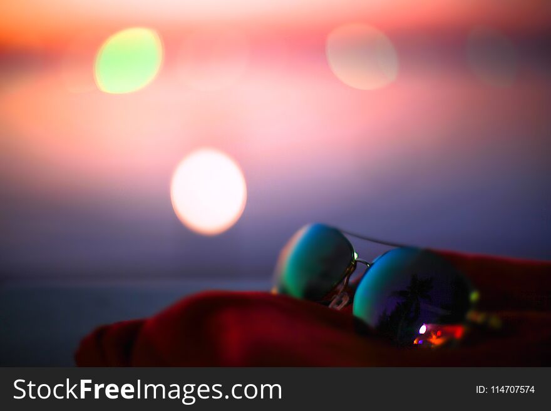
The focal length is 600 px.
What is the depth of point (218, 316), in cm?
25.5
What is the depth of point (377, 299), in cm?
30.7
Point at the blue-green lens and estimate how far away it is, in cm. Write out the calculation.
Pixel: (411, 294)
Edge pixels: (354, 300), (469, 286)
Span in pixels = sqrt((469 - 354)^2 + (300 - 286)^2) = 116 px
Physical span: about 5.9 cm
Depth = focal length * physical span / span in pixels = 600 * 5.9 / 116 = 30.5 cm
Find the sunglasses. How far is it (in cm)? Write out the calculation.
Pixel: (382, 286)
Edge pixels: (280, 254), (468, 312)
Span in pixels = sqrt((468 - 280)^2 + (312 - 254)^2) = 197 px
Physical span: about 10.3 cm
Depth = focal length * physical span / span in pixels = 600 * 10.3 / 197 = 31.4 cm
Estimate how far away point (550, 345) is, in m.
0.252
